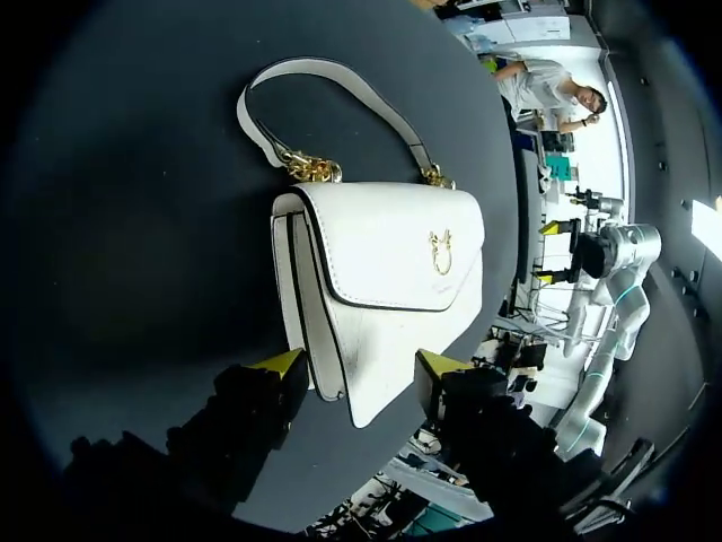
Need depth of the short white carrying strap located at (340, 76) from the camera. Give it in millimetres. 139
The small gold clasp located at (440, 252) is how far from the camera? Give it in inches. 6.2
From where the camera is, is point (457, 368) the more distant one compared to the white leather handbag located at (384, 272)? no
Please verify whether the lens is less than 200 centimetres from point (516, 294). no
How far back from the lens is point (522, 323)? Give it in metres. 1.621
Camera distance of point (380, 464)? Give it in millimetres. 275
